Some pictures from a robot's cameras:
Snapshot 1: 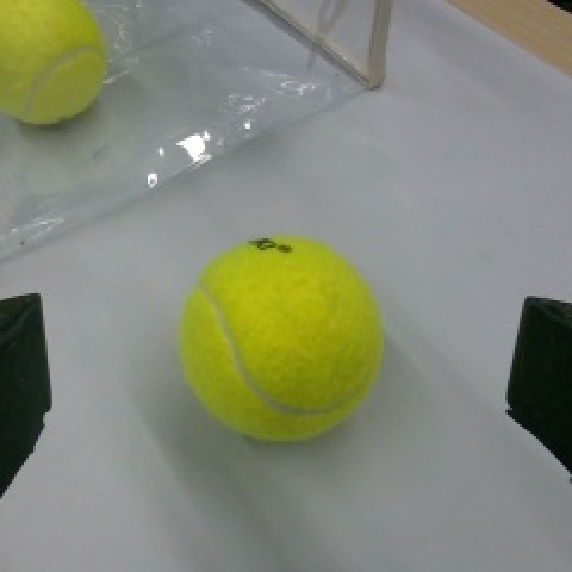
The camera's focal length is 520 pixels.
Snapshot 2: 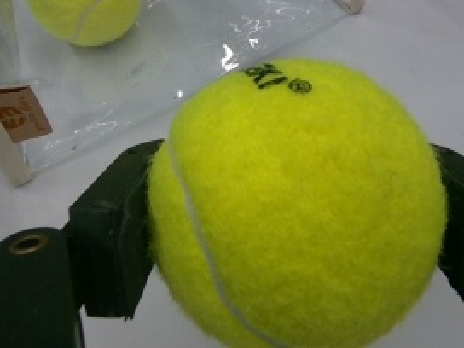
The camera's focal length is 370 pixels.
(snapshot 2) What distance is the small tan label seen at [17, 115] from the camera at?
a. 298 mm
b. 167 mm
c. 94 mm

b.

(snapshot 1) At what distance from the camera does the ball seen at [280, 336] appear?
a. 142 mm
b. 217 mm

a.

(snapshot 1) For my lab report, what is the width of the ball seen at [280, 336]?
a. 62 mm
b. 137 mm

a.

